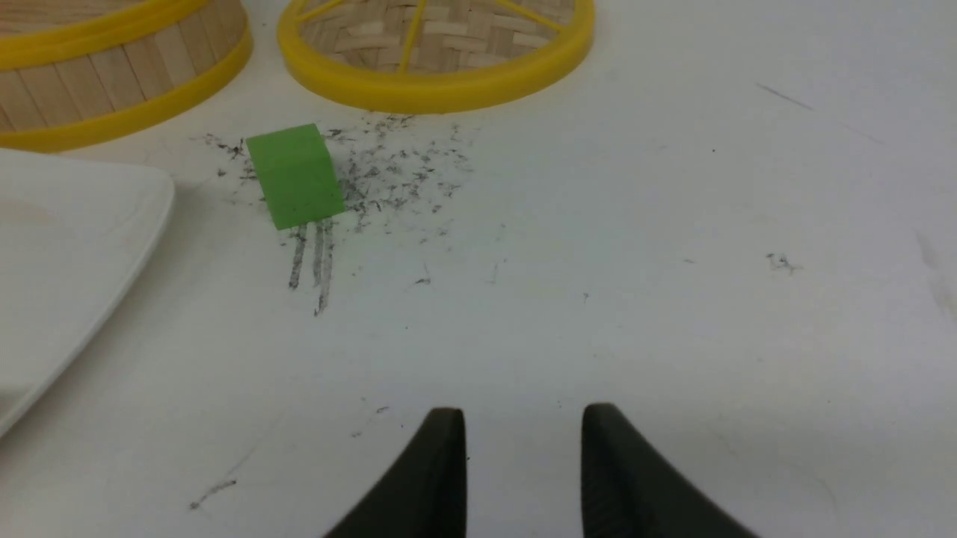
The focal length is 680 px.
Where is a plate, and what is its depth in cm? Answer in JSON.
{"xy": [68, 246], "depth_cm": 32.5}
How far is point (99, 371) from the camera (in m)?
0.28
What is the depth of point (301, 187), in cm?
32.9
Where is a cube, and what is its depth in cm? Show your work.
Location: (296, 175)
Endpoints: (282, 130), (310, 221)
Apparent span = √((310 − 282)² + (221 − 130)²) = 95 px
True span ≈ 4.7 cm
Distance = focal length × true span / apparent span = 680 × 4.7 / 95 = 33.6 cm
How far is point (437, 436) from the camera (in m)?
0.10
